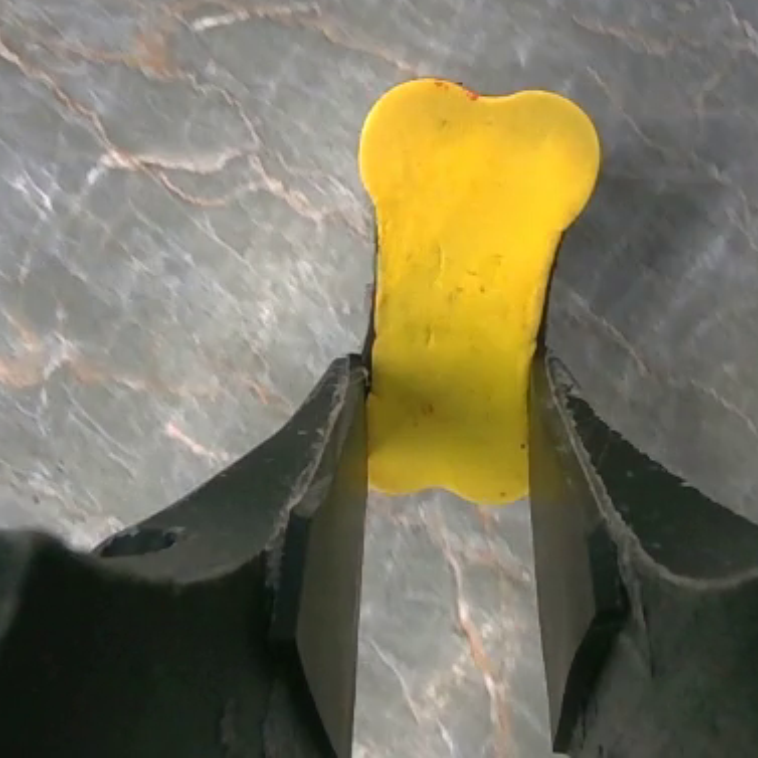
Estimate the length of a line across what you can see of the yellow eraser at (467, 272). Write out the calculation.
Actual size ≈ 6.6 cm
Opposite edges: (446, 488), (485, 96)
Size in pixels = √((485 − 446)² + (488 − 96)²) = 394 px
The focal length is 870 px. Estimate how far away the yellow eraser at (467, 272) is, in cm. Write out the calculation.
Depth = focal length × actual size / size in pixels = 870 × 6.6 / 394 = 14.6 cm
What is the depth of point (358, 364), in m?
0.14
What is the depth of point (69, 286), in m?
0.22
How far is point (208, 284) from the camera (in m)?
0.21
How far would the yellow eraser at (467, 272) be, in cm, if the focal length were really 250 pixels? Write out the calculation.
Depth = focal length × actual size / size in pixels = 250 × 6.6 / 394 = 4.2 cm
